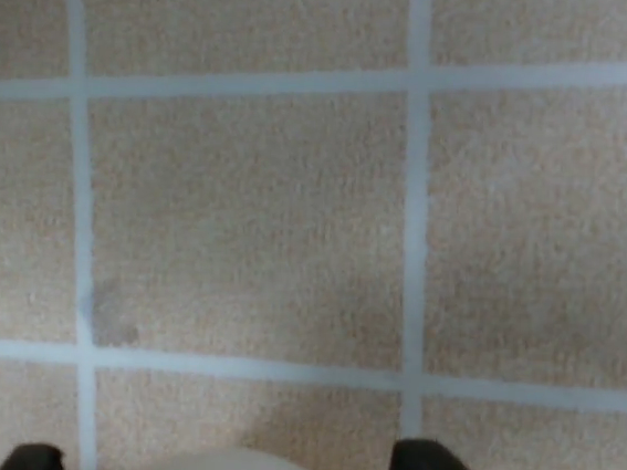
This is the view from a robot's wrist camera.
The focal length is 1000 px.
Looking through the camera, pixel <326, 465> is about 13.9 cm away.
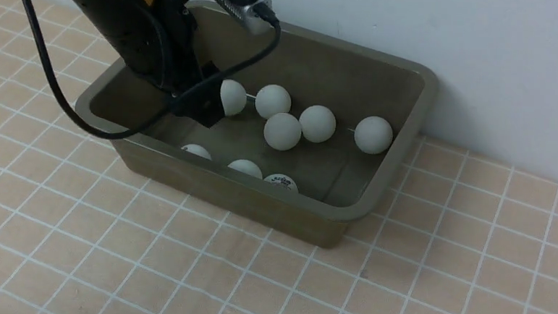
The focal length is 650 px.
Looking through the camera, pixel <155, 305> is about 57.9 cm away.
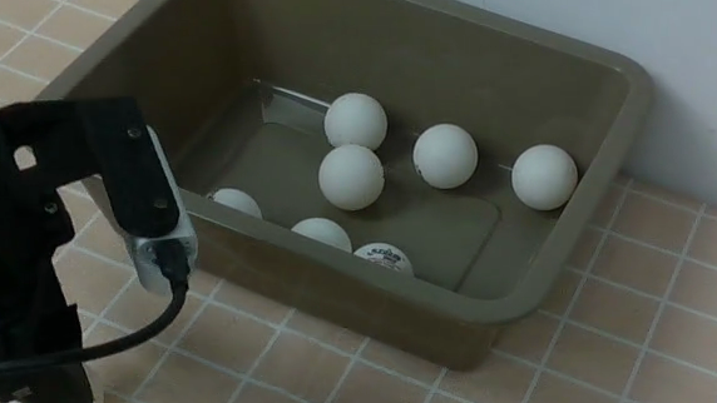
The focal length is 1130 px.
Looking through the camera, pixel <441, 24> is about 70.9 cm away.
